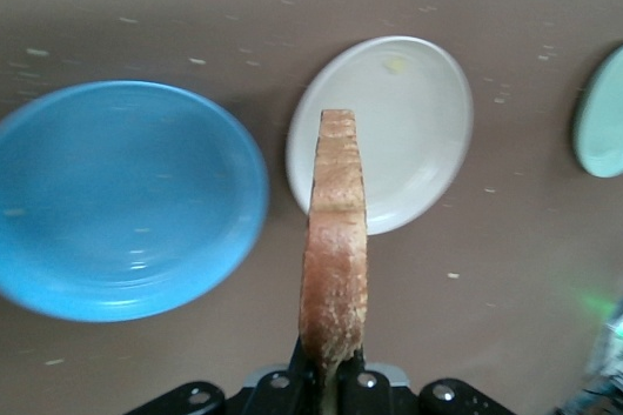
From the camera's view, to reach the blue plate at (125, 188), which way must the bread slice travel horizontally?
(A) right (B) left
B
Which vertical direction in the image is the bread slice from the blue plate at (125, 188)? Select up or down.
(A) up (B) down
B
The bread slice wider than 3.9 centimeters?
(A) Yes (B) No
B
For the bread slice to reach the blue plate at (125, 188), which depth direction relative to the camera is needed: farther or closer?
(A) closer (B) farther
B
